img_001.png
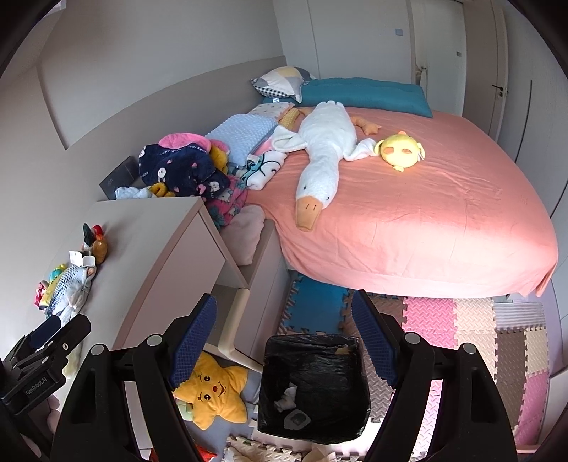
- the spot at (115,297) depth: 25 cm
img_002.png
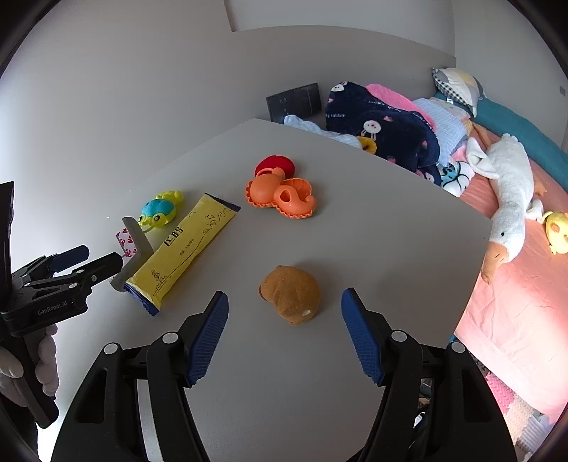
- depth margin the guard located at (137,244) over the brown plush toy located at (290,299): 5 cm
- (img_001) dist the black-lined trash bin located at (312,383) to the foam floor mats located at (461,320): 76 cm
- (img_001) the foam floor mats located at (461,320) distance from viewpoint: 73 cm
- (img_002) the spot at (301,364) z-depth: 13 cm
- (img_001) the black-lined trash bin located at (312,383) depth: 70 cm
